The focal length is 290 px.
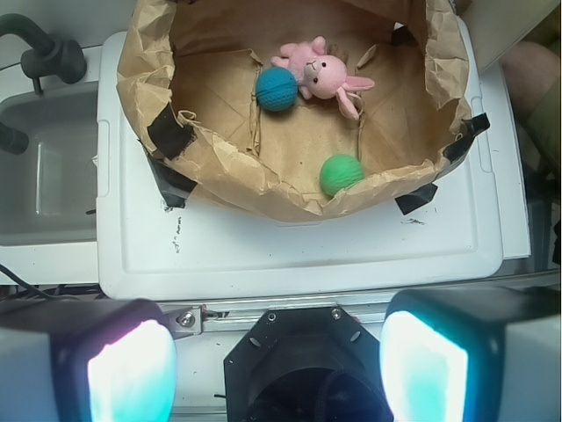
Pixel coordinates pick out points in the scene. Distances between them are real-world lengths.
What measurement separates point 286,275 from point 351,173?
114mm

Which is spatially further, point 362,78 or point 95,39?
point 95,39

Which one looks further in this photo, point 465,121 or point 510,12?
point 510,12

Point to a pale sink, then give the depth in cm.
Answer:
[44,175], 33.0 cm

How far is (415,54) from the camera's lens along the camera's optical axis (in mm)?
275

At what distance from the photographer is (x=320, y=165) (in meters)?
0.291

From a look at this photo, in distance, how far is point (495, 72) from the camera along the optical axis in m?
0.292

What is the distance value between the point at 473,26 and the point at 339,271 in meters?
0.299

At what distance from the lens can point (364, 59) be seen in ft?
0.909

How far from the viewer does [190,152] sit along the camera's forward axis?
0.586 feet

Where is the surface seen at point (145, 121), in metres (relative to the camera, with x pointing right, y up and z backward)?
(-0.077, 0.059, -0.181)

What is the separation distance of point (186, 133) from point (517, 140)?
341 mm

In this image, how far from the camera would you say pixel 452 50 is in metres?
0.193

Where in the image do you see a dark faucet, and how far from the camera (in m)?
(39, 52), 0.285 m

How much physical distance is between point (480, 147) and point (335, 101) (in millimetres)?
160

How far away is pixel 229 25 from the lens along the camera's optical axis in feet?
0.935

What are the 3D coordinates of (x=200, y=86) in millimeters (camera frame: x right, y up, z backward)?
(-69, 134, -297)

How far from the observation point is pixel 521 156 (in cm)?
29.0

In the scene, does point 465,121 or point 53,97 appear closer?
point 465,121
